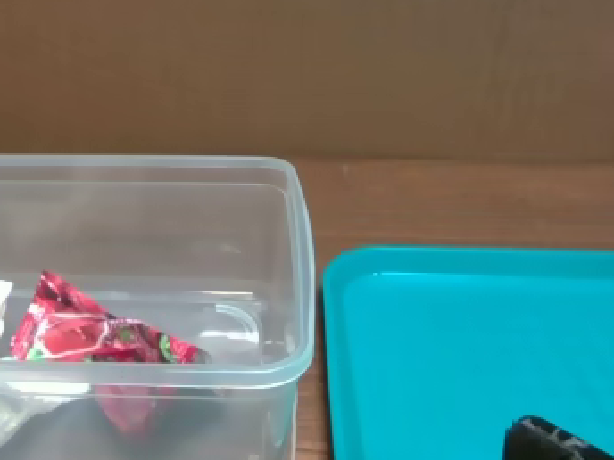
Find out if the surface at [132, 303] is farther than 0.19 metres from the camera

yes

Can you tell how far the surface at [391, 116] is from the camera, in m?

0.610 metres

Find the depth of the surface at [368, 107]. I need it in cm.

60.4 centimetres

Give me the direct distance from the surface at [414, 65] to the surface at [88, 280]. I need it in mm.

375 millimetres

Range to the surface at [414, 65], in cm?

58.1 centimetres

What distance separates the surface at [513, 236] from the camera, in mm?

492 millimetres

